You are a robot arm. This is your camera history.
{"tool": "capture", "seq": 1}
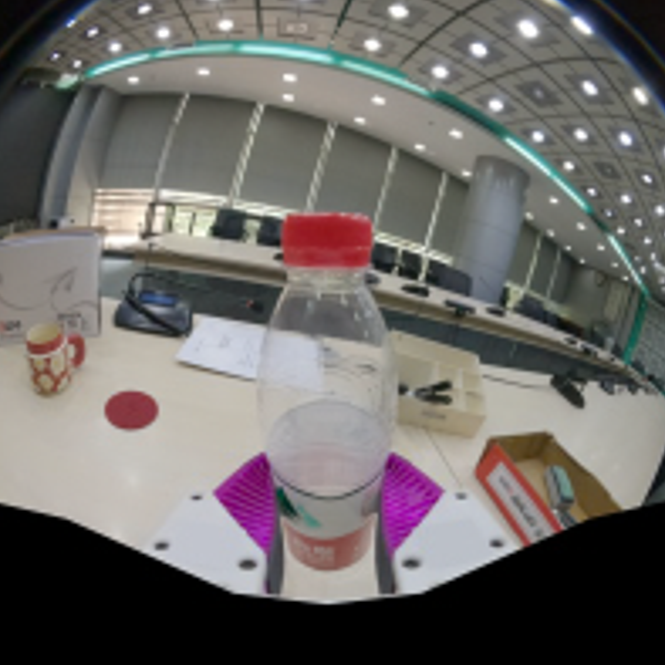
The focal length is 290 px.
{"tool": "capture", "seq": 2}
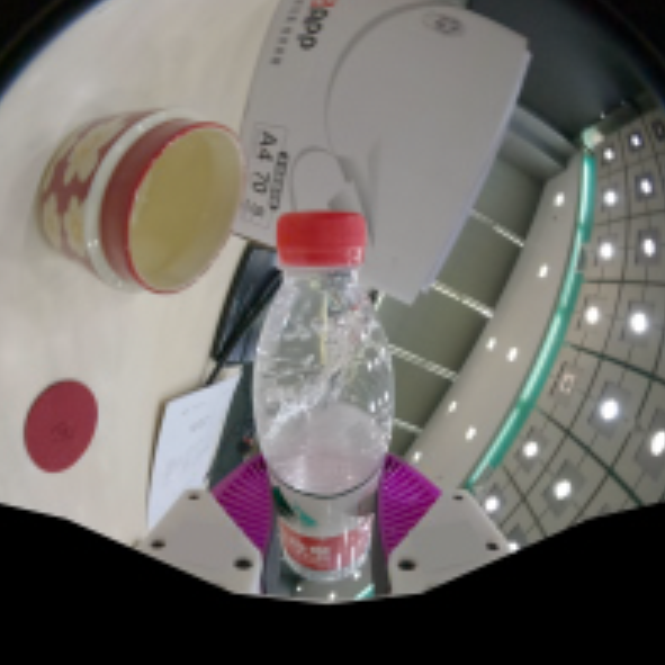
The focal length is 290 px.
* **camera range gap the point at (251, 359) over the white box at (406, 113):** 30 cm
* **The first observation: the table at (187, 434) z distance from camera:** 36 cm
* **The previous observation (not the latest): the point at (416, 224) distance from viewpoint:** 558 cm
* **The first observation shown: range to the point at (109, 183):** 325 cm
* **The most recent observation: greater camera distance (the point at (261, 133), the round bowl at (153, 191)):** the point at (261, 133)
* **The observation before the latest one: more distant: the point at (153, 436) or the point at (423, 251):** the point at (423, 251)
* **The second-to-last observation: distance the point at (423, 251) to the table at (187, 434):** 621 cm
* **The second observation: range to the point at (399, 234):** 24 cm
